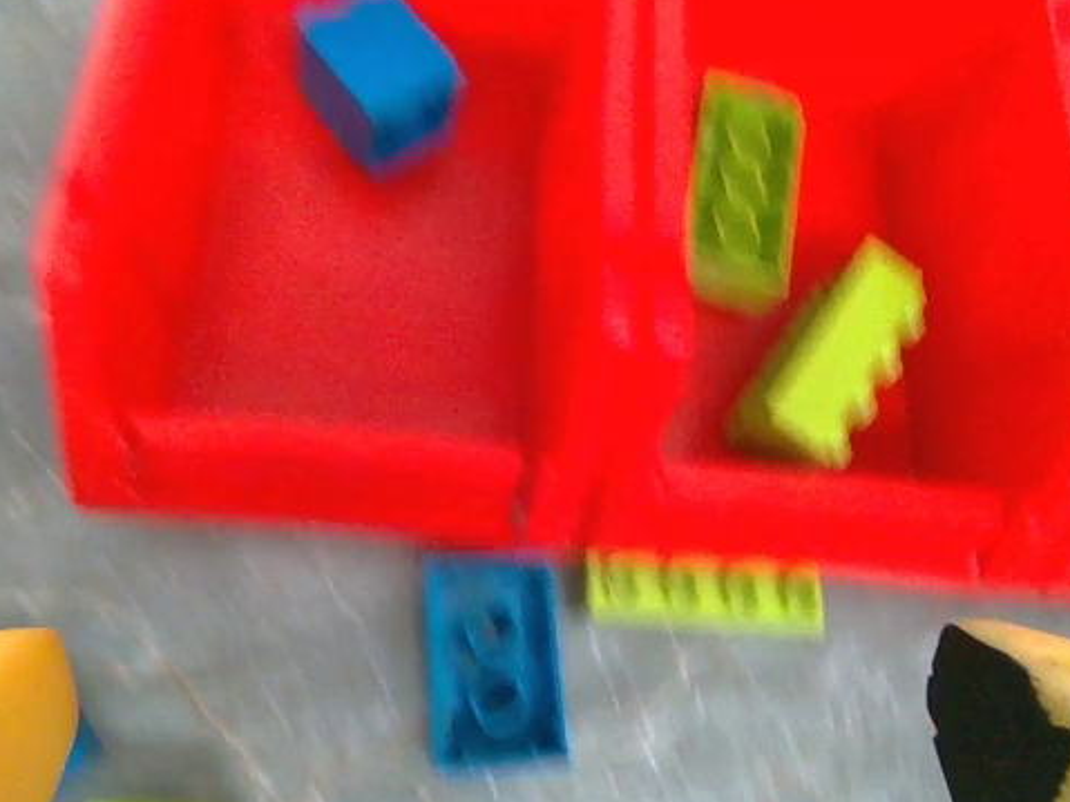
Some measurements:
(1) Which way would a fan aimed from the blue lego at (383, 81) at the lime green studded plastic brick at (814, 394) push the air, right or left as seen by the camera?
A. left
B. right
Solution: B.
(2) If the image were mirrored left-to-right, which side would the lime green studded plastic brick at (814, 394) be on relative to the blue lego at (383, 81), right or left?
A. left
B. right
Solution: A.
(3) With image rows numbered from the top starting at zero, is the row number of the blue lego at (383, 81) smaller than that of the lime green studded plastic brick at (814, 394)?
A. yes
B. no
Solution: A.
